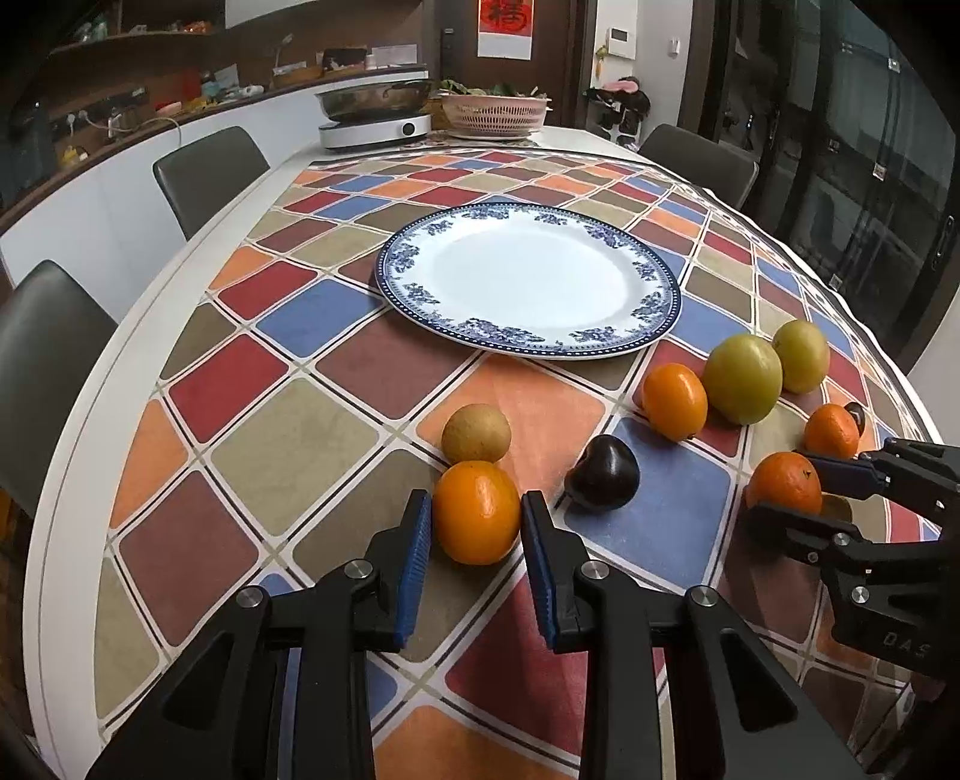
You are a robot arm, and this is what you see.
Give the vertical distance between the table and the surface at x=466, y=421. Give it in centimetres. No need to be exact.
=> approx. 2cm
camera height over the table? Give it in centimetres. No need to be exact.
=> approx. 13cm
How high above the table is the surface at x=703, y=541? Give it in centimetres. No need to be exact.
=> approx. 0cm
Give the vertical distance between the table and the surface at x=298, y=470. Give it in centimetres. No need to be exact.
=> approx. 0cm
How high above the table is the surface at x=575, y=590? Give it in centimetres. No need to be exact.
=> approx. 5cm
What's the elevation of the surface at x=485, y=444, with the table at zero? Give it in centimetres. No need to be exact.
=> approx. 2cm
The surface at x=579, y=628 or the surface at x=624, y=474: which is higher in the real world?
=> the surface at x=579, y=628
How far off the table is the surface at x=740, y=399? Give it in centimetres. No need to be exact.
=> approx. 2cm
